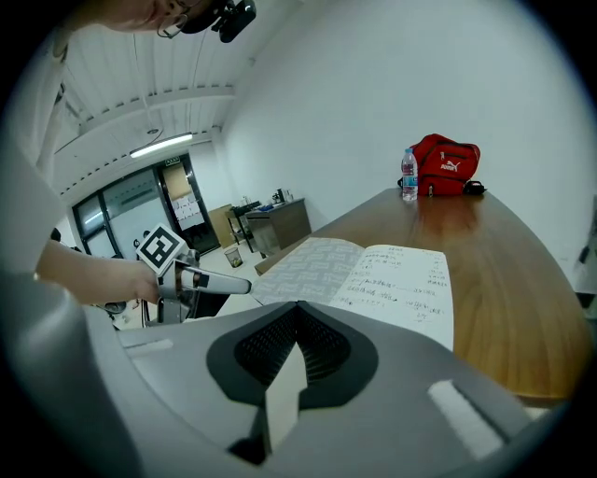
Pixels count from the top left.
**Question:** Now determine: the surface at x=281, y=200 or the surface at x=173, y=202, which is farther from the camera?
**Answer:** surface at x=173, y=202

**Question:** Verify: the surface at x=241, y=196 has smaller depth from the camera than the surface at x=346, y=206.
**Answer:** No.

**Question:** Tell me the distance between the camera and the surface at x=264, y=136. Use m. Just the number.
**Answer:** 1.57

**Question:** How far is the surface at x=296, y=180 from where the picture was taken (m)? Just the number.
**Answer:** 1.50

